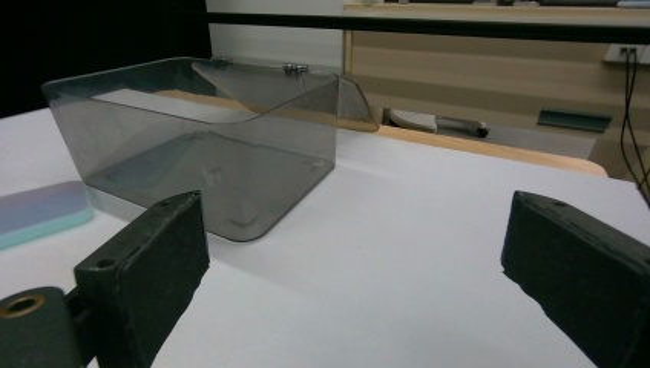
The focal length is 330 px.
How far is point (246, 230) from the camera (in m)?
0.252
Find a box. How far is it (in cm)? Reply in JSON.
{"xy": [200, 146], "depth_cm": 22.5}
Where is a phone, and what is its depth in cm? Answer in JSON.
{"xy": [37, 209], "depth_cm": 29.4}
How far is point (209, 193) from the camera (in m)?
0.244
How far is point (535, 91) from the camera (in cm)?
118.0
